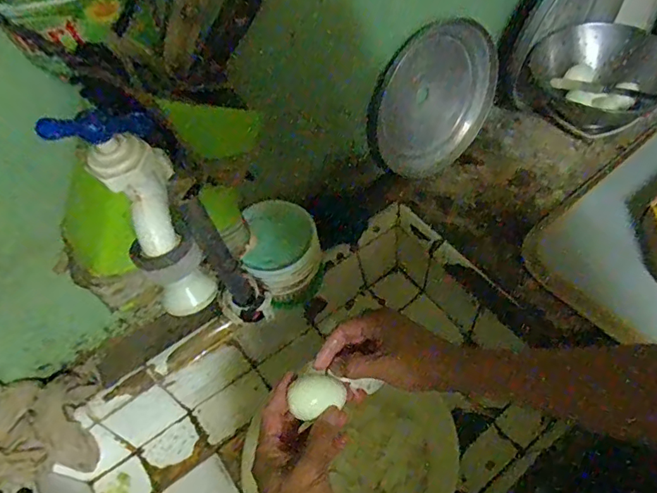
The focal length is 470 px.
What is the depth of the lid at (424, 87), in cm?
77.6
